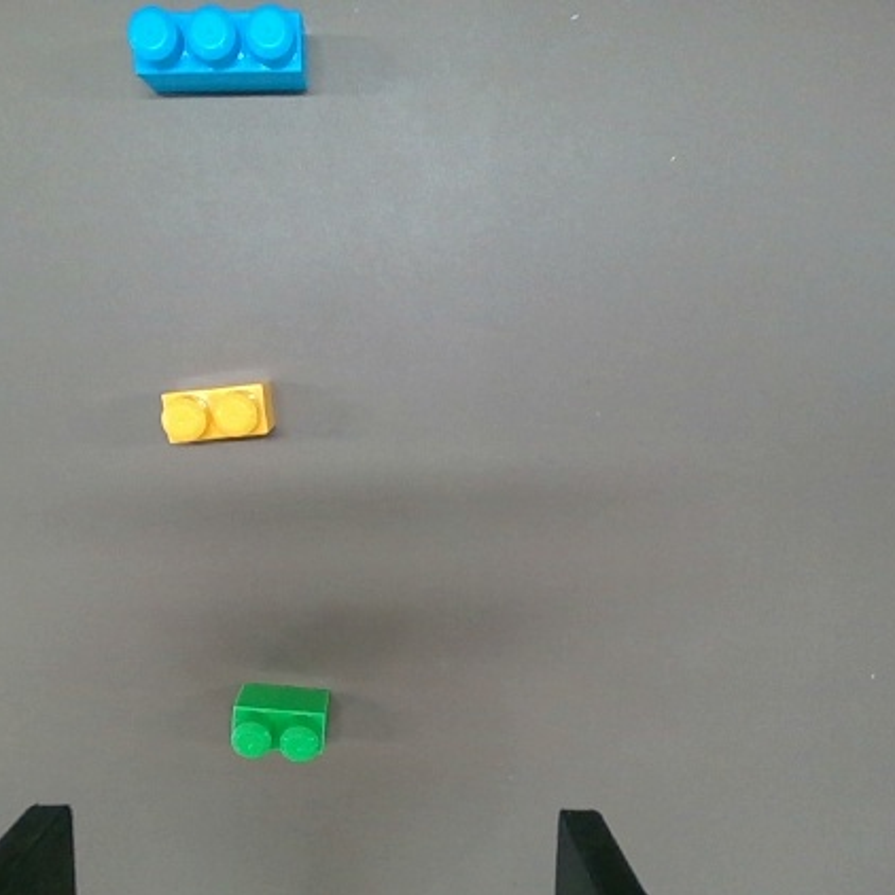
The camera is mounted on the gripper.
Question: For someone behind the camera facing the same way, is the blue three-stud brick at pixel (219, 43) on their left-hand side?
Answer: Yes

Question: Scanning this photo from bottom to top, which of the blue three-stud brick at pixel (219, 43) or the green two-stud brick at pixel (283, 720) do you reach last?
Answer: The blue three-stud brick

